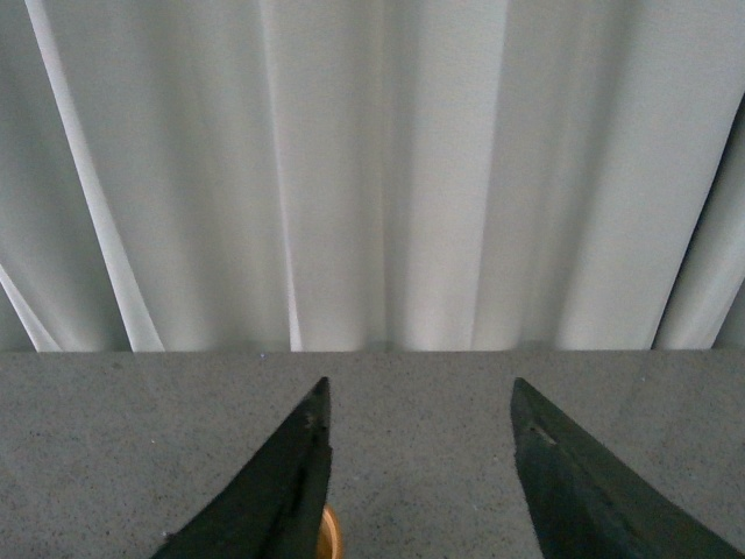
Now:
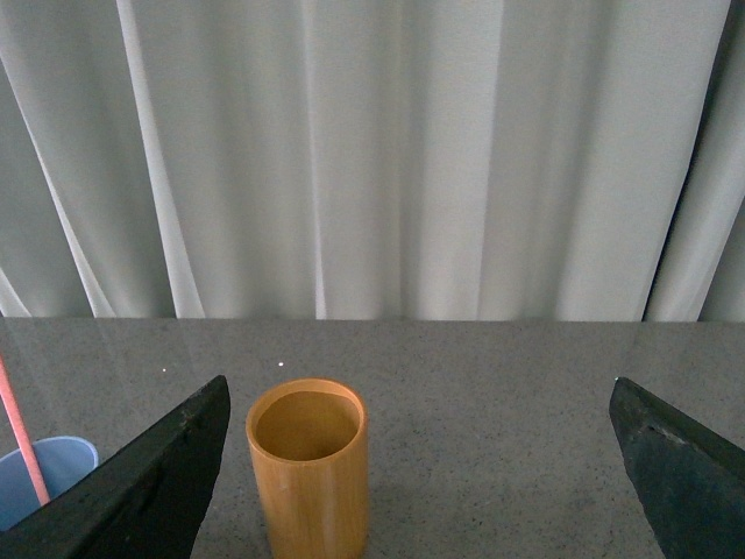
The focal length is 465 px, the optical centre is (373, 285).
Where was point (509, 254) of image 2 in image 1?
[508, 280]
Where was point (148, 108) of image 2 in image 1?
[75, 120]
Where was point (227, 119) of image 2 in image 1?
[176, 129]
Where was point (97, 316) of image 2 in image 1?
[39, 350]
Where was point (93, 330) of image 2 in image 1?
[34, 369]
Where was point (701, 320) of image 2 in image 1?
[715, 348]
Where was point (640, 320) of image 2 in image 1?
[650, 348]
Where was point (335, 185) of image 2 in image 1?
[307, 207]
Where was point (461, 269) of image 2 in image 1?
[454, 297]
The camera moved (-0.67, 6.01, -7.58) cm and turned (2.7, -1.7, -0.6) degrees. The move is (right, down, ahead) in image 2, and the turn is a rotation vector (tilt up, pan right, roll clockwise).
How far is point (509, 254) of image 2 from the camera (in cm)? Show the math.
Same point in image 1: (508, 280)
Lens distortion: small
Without the rotation = (508, 280) rotated by (-2.7, 1.7, 0.6) degrees = (523, 303)
Disparity in y = 303 − 254 = 49 px
Pixels from centre = 303 − 285 = 18 px
Depth = (focal length × move down − pixels from centre × move ahead) / disparity = (465 × 6.01 − 18 × (-7.58)) / 49 = (2794.65 − (-136.44)) / 49 = 2931.09 / 49 = 59.8 cm
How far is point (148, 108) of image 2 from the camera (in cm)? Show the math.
Same point in image 1: (75, 120)
Lens distortion: small
Without the rotation = (75, 120) rotated by (-2.7, 1.7, 0.6) degrees = (100, 144)
Disparity in x = 100 − 148 = -48 px
Pixels from centre = 100 − 373 = -273 px
Depth = (focal length × move right − pixels from centre × move ahead) / disparity = (465 × (-0.67) − (-273) × (-7.58)) / (-48) = (-311.55 − 2069.34) / (-48) = -2380.89 / (-48) = 49.6 cm
